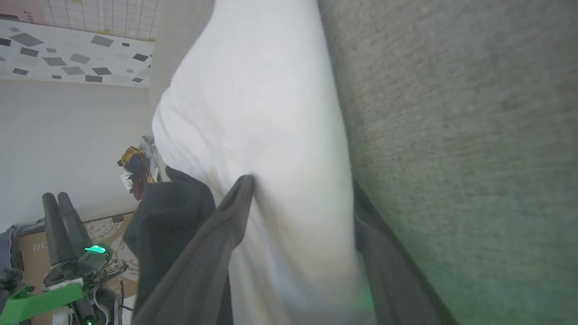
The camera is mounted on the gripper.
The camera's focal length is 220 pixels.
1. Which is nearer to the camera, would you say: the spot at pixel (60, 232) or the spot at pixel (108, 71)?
spot at pixel (60, 232)
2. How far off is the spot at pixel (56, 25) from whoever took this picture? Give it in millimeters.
844
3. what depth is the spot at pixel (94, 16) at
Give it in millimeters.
865
